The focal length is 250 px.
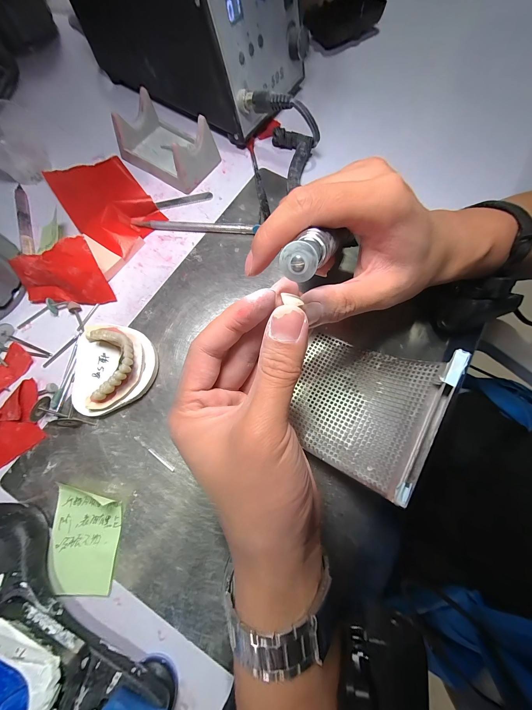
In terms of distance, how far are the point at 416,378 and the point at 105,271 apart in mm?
290

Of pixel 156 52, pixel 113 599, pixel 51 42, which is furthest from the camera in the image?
pixel 51 42

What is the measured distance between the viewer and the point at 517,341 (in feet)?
1.416

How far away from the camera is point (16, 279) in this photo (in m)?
0.235

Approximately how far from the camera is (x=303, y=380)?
21.6 centimetres

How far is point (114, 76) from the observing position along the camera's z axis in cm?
32.5

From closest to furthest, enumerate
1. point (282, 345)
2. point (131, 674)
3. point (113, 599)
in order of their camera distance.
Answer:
point (282, 345) < point (131, 674) < point (113, 599)

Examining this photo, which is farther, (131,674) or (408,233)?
(131,674)

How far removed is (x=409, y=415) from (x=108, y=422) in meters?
0.235

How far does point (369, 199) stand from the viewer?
0.381ft

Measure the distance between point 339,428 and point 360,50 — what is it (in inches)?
22.31

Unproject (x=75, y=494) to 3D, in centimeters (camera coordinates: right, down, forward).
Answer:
(-14.9, 10.9, 19.5)

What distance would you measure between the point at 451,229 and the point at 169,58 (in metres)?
0.335

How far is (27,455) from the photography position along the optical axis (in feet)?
0.668

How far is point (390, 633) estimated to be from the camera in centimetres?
14.0

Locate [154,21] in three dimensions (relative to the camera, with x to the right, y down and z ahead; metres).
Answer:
(-0.109, -0.326, 0.245)

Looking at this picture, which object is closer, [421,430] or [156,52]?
[421,430]

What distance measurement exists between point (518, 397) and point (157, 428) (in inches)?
20.18

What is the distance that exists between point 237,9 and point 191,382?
345 millimetres

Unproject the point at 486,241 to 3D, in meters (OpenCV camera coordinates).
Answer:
(0.153, -0.079, 0.174)

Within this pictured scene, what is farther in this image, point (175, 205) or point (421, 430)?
point (175, 205)

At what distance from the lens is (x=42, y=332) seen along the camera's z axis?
235 mm

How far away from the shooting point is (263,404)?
0.111 meters
